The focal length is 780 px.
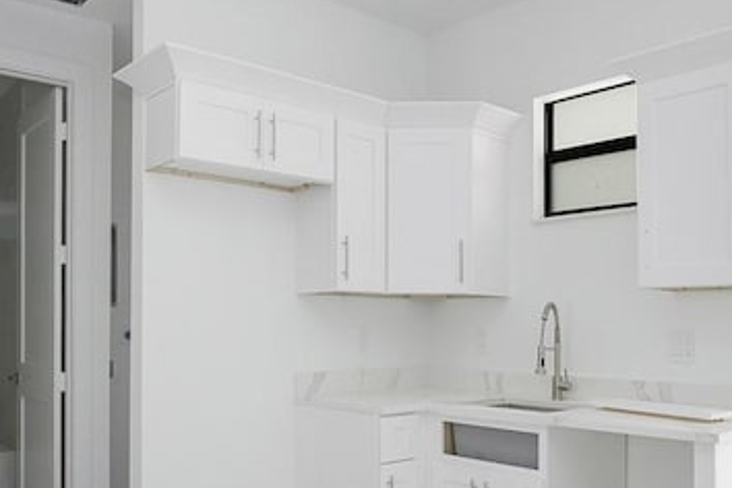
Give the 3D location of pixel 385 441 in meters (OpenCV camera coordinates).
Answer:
(0.08, 0.81, 3.14)

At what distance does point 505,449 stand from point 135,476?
1.48 m

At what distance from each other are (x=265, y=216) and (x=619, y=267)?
1.57m

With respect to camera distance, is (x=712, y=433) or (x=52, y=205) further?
(x=52, y=205)

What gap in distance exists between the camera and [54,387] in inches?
159

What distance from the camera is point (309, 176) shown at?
3335mm

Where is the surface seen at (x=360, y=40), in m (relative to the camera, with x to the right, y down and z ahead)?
(-0.02, -1.03, 4.04)

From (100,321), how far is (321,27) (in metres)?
1.87

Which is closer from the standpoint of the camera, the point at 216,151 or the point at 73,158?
the point at 216,151

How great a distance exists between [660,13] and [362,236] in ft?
5.15

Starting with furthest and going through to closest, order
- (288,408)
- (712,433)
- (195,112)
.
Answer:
(288,408) → (195,112) → (712,433)

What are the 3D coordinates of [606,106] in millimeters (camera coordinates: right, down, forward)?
(1093, -620, 3509)

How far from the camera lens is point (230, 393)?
336 cm

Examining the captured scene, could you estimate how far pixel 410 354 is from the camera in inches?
160

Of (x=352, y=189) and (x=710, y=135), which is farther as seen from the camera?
(x=352, y=189)

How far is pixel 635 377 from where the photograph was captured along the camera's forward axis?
3161mm

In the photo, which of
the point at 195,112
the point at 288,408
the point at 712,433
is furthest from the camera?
the point at 288,408

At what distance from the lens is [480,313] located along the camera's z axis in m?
3.89

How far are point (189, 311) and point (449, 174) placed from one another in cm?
131

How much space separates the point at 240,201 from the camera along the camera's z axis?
11.4ft

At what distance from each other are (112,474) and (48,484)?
927 mm

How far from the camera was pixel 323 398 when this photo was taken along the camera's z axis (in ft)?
11.5

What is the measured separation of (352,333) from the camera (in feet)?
12.6
